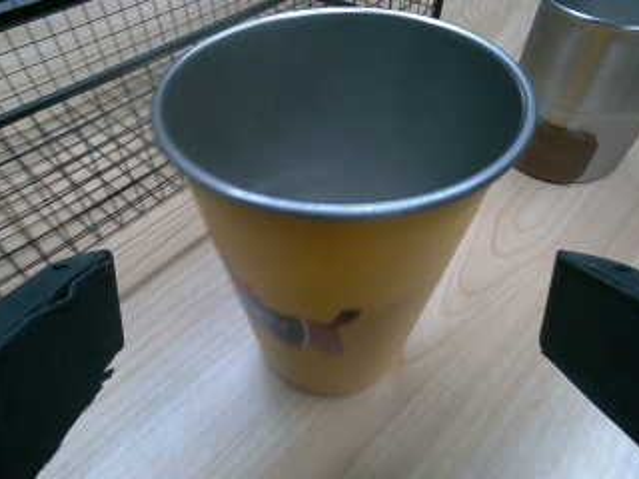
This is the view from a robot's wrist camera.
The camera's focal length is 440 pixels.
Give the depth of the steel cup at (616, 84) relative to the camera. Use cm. Roughly 20.3 centimetres.
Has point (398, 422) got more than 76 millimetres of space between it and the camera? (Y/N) Y.
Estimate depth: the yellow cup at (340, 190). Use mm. Roughly 165 millimetres.
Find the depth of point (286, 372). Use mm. Roughly 158 millimetres.
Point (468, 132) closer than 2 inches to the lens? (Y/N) N.
